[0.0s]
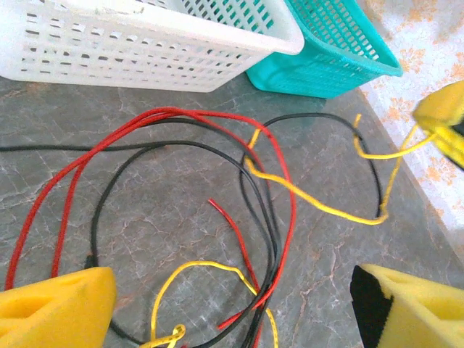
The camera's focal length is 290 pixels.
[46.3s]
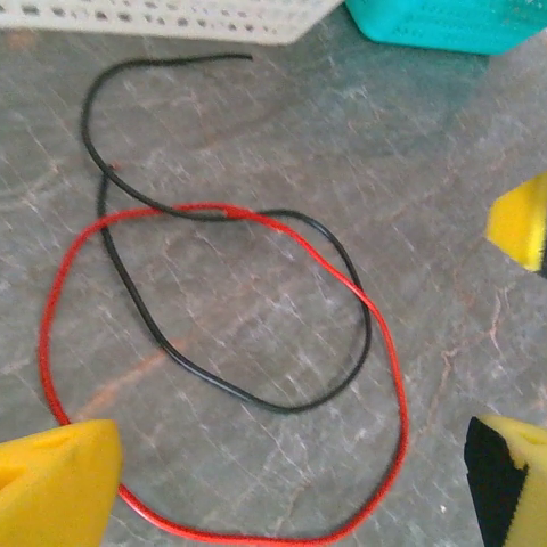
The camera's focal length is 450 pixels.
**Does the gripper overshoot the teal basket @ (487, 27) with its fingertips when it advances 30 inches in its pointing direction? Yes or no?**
yes

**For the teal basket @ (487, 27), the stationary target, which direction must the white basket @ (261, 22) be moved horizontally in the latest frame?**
right

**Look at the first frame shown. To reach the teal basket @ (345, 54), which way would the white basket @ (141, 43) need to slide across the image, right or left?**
right

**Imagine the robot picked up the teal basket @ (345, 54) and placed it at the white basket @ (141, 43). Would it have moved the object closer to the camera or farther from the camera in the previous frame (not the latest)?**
closer

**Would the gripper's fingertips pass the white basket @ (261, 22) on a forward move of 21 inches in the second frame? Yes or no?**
yes

